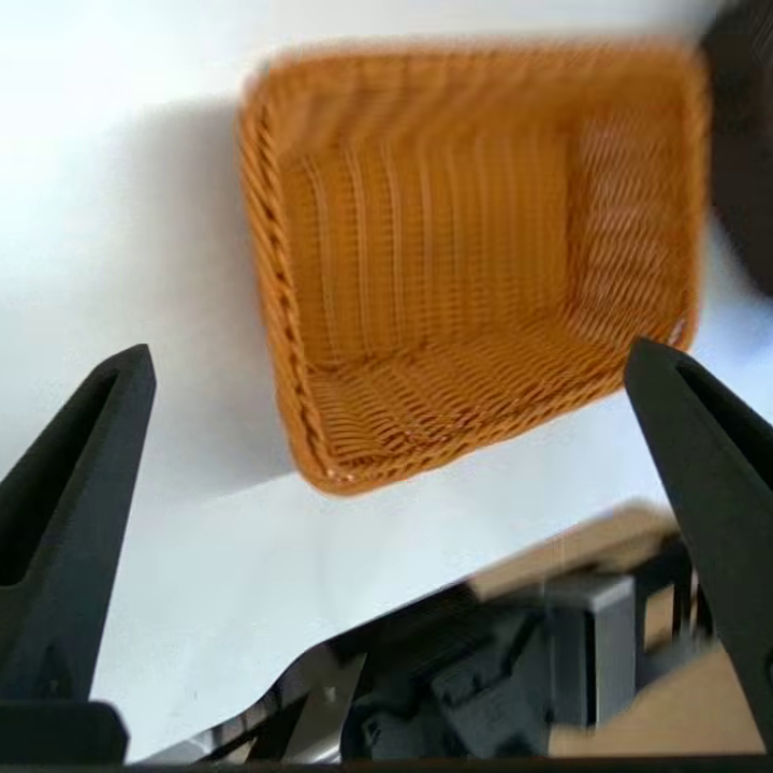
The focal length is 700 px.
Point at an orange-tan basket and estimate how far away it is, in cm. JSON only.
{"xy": [473, 178], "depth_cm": 43.4}
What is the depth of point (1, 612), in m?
0.07
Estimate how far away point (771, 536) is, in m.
0.09
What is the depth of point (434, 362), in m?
0.43
